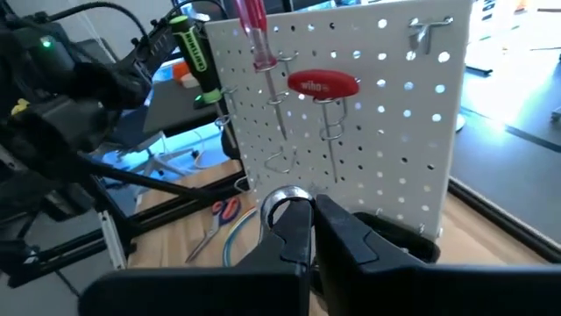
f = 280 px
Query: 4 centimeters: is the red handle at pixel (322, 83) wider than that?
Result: no
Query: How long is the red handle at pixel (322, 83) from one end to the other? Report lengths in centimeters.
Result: It measures roughly 6.8 centimeters.
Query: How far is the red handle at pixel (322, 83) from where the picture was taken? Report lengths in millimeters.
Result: Its depth is about 257 millimeters.
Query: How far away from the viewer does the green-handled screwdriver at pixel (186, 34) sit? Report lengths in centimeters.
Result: 34.8 centimeters.
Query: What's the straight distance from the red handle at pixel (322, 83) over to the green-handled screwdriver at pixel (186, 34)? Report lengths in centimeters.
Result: The distance is about 20.0 centimeters.
